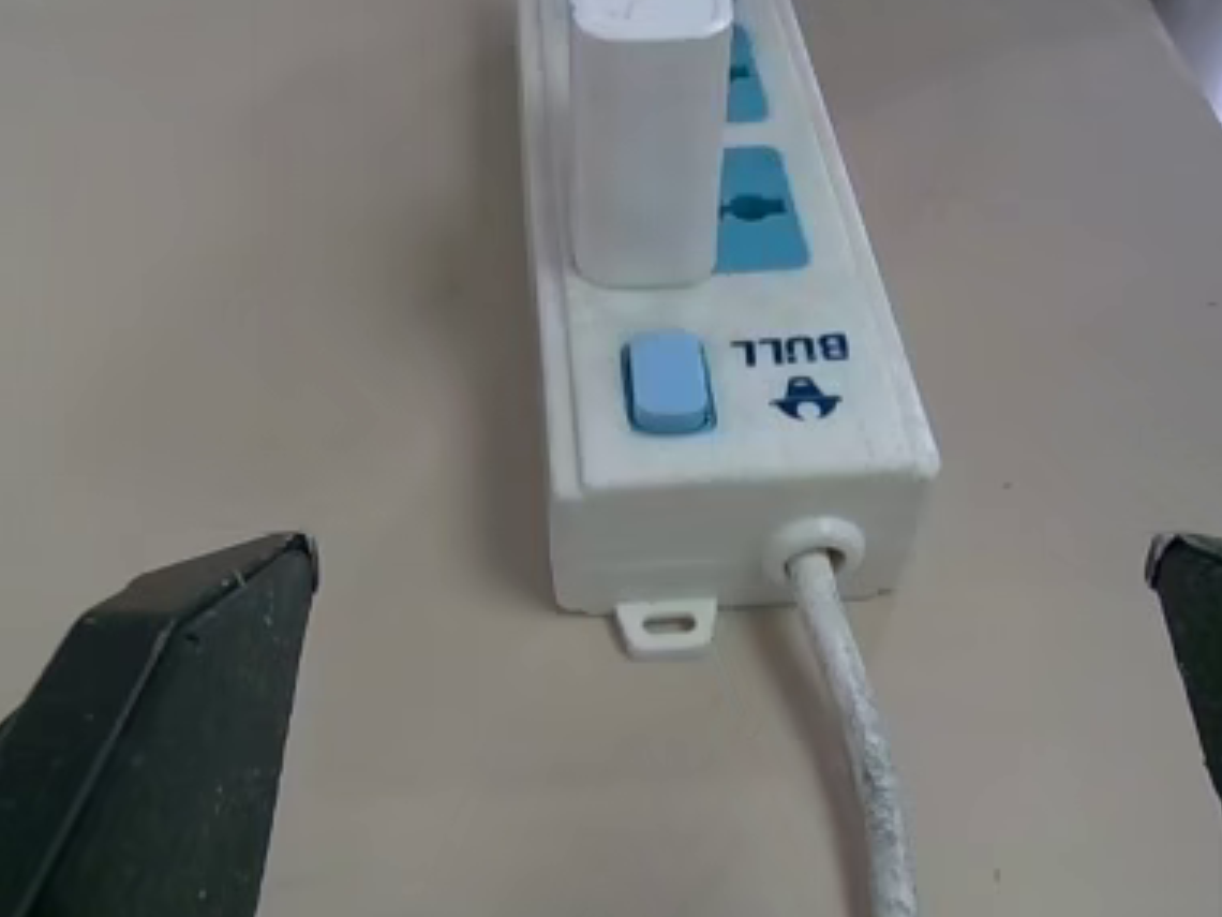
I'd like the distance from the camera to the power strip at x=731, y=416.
Around 18.6 centimetres.
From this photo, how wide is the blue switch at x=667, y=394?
Around 1.2 centimetres.
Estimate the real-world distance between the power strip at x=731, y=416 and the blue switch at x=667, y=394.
Around 1.0 centimetres.
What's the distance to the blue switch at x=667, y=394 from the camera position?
Around 18.4 centimetres.
